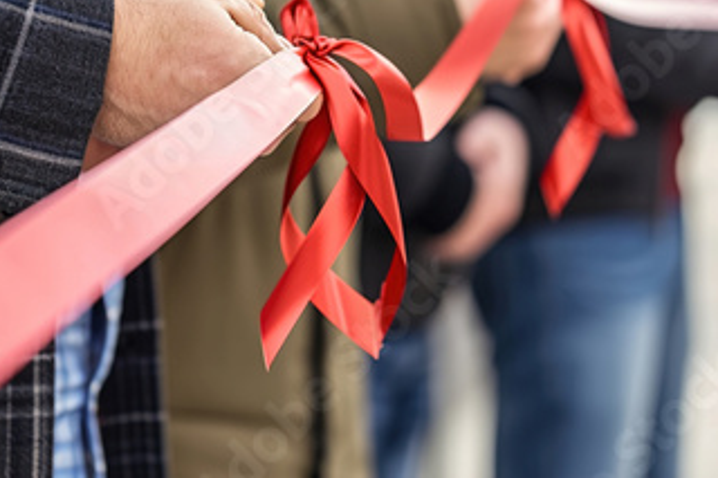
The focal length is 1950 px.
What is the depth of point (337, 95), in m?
1.158
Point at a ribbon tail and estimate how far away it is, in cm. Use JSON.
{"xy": [568, 160], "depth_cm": 147.4}
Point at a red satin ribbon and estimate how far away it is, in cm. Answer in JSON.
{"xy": [588, 66], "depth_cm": 148.1}
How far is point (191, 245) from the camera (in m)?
1.558
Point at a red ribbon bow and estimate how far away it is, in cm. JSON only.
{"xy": [369, 164], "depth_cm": 116.3}
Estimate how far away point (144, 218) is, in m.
1.046
